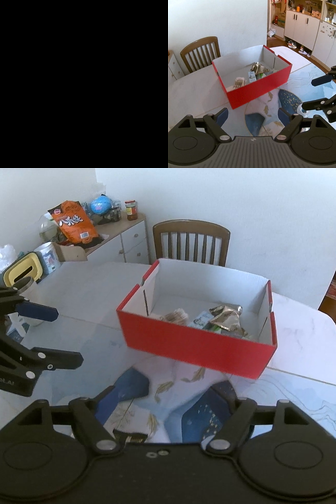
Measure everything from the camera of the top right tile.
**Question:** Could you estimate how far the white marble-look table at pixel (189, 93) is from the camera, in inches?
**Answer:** 16

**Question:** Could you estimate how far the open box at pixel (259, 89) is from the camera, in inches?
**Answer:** 14

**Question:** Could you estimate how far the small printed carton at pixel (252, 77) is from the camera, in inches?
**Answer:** 17

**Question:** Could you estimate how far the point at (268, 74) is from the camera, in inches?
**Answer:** 16

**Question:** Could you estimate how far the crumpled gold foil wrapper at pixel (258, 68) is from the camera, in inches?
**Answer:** 18

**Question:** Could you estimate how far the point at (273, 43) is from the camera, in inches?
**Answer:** 96

